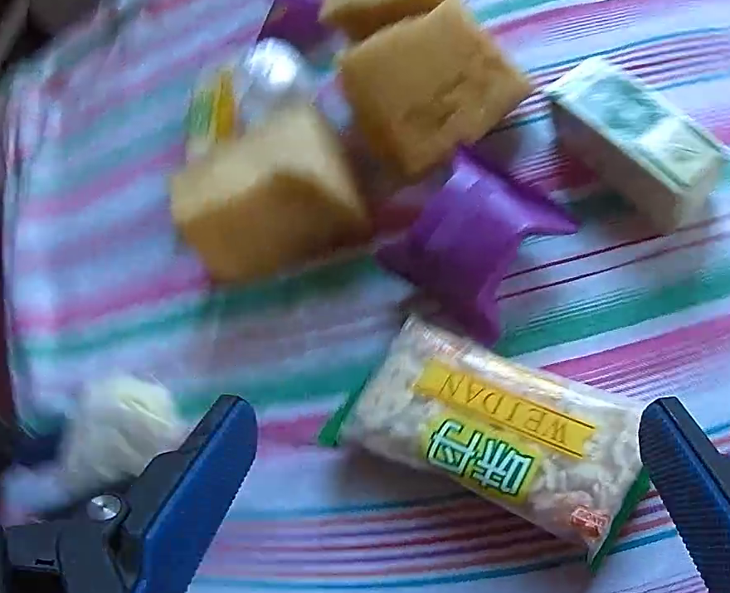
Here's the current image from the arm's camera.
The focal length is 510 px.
Input: Is pixel (133, 575) or pixel (255, 42) the nearer one? Tell me briefly.
Output: Pixel (133, 575), by the look of it.
Input: need distance pixel (591, 454) to pixel (111, 435)
Tell me briefly.
Output: The distance is about 18.0 cm.
Input: which one closer to camera, pixel (591, 454) or pixel (433, 263)? Tell me briefly.
Output: Closer: pixel (591, 454)
